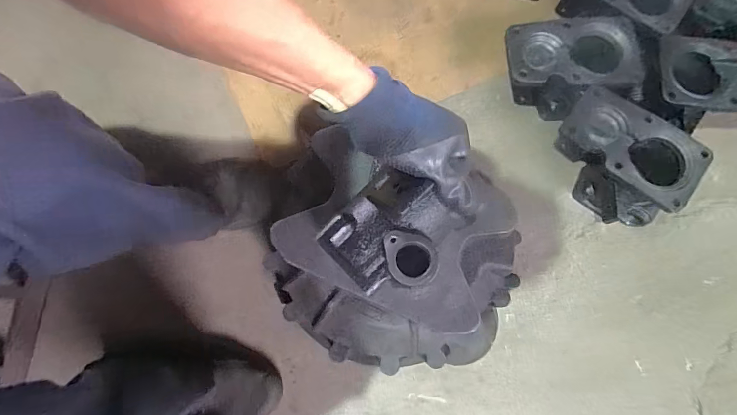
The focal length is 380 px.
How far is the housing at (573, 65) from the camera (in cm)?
61.8
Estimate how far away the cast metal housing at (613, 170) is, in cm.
58.2
